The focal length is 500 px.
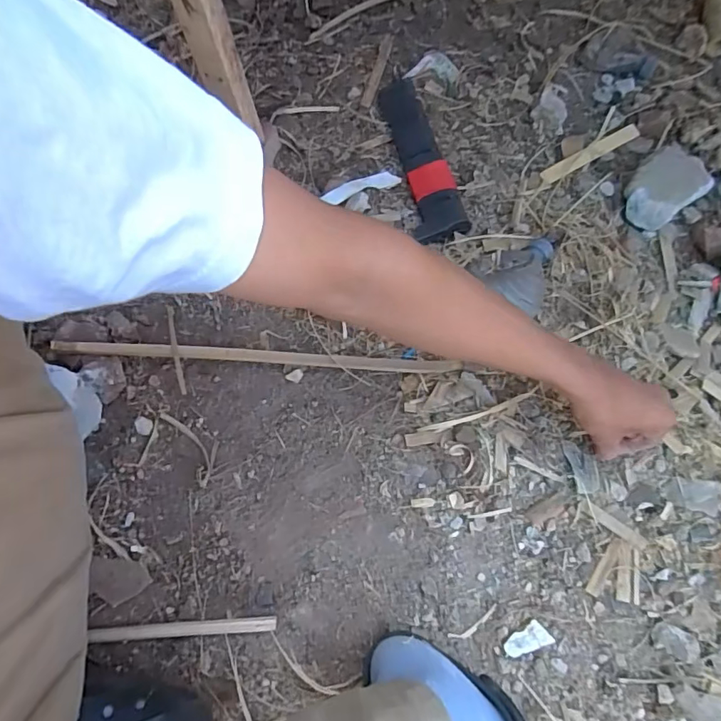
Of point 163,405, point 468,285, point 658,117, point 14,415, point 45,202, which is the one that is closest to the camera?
point 45,202

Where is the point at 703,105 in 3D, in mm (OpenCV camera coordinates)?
(538, -399, 782)

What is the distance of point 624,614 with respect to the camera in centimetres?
50.8

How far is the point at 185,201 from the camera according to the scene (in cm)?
21.7

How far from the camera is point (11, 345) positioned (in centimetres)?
34.6

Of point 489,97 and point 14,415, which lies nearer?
point 14,415

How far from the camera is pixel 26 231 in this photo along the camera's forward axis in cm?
17.2

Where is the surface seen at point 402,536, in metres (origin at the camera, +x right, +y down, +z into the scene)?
(0.045, 0.189, 0.535)

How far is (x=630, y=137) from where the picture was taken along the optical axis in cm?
75.7

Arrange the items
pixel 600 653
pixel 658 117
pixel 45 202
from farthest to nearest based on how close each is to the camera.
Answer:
pixel 658 117 → pixel 600 653 → pixel 45 202

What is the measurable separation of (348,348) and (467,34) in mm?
616

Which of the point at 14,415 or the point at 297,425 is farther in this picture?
the point at 297,425

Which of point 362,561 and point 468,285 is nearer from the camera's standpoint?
point 468,285

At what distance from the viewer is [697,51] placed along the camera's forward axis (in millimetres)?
840

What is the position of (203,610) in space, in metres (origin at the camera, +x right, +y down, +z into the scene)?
(-0.159, 0.253, 0.503)

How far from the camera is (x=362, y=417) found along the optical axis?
1.915ft

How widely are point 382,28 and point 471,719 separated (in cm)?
96.7

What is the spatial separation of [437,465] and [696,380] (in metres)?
0.33

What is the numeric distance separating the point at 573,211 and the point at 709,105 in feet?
1.08

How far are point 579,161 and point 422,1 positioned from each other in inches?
16.21

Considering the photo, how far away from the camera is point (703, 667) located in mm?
481

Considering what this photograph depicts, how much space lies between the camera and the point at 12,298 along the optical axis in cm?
18.9

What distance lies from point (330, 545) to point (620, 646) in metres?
0.31
